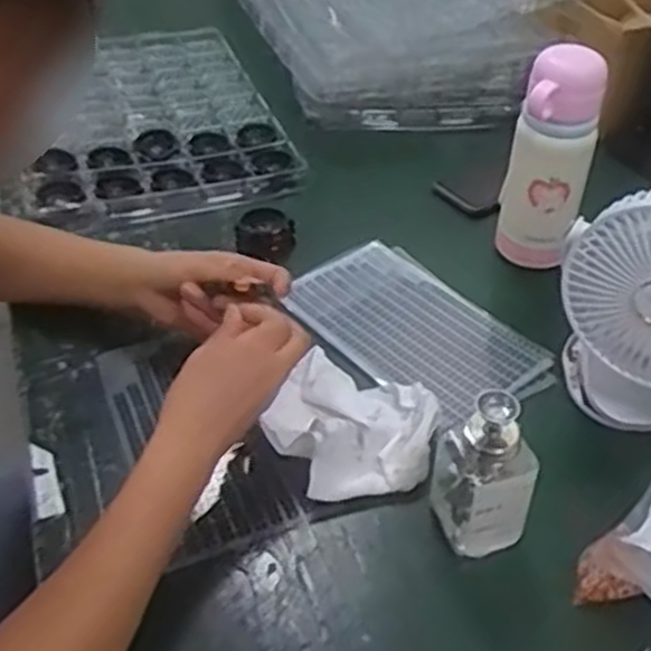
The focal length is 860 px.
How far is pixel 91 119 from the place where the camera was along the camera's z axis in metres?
1.05

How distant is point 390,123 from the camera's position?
3.492 feet

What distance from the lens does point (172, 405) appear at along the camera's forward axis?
0.56 metres

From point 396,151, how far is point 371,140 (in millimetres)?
39

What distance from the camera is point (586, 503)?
2.013 ft

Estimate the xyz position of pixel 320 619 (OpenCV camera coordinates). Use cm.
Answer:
(-0.2, 18.5, 56.3)

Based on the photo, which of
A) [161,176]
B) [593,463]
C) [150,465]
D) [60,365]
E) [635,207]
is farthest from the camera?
[161,176]

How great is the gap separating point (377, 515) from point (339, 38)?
59.8 cm

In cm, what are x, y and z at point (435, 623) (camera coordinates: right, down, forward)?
(7.1, 18.8, 56.1)

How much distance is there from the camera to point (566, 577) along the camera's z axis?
0.58 m

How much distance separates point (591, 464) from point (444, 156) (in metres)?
0.57

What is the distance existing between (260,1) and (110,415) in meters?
0.75

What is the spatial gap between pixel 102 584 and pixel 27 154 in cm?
26.7

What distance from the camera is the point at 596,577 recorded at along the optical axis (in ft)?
1.87

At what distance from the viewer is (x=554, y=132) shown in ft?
2.40

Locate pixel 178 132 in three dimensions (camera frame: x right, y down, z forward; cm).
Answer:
(-17.6, -23.2, 102.0)

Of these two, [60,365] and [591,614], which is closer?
[591,614]

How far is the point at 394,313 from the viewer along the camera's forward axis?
30.94 inches

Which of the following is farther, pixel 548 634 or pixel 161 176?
pixel 161 176

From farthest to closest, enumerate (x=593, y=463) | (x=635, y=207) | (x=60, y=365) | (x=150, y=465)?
(x=60, y=365) > (x=593, y=463) > (x=635, y=207) > (x=150, y=465)

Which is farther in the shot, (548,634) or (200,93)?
(200,93)

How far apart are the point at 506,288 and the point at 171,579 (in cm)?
43.3

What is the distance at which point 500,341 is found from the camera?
30.08 inches
